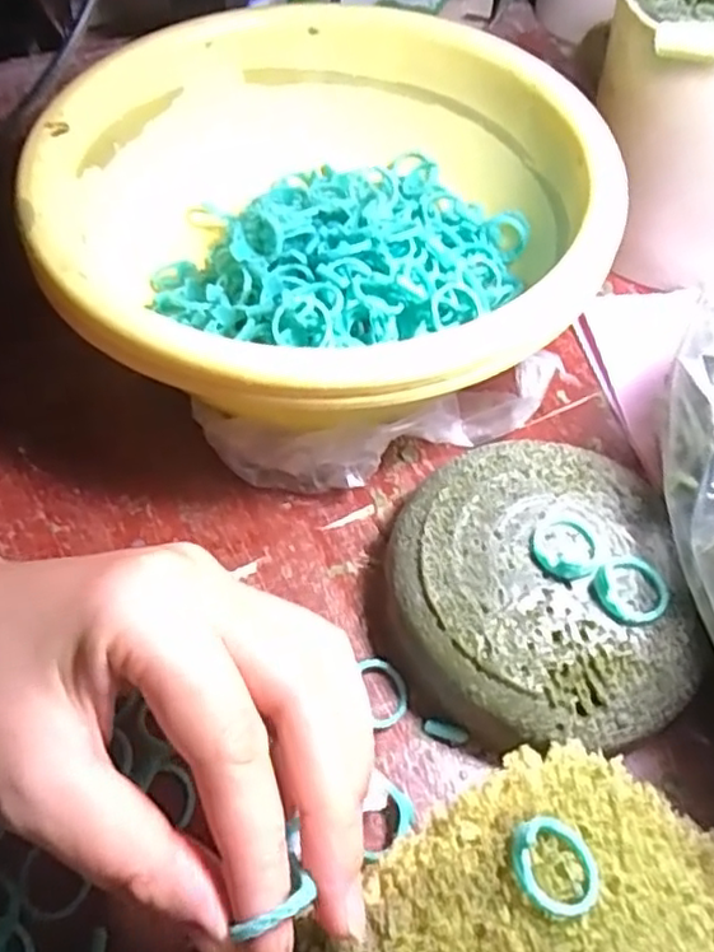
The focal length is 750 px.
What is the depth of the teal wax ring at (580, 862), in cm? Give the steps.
Edges: (554, 817), (554, 920)
Physical size ≈ 2.6 cm
Size in the image = 920 − 817 = 103 px
Distance = focal length × physical size / size in the image = 750 × 2.6 / 103 = 18.9 cm
